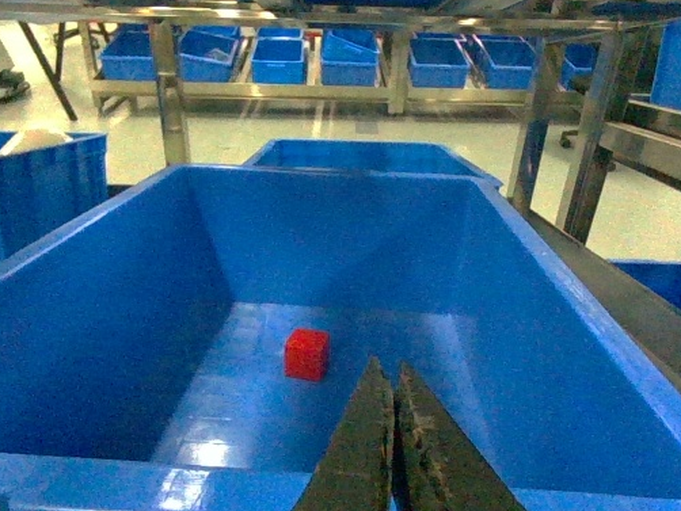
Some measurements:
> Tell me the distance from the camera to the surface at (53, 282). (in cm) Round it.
36 cm, roughly.
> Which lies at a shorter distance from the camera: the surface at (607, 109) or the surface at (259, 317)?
The surface at (259, 317) sits closer.
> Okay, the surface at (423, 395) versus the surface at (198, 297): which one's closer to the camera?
Going with the surface at (423, 395).
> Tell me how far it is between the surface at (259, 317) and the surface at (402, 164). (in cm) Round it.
~51 cm
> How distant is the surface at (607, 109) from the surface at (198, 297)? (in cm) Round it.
Roughly 73 cm.
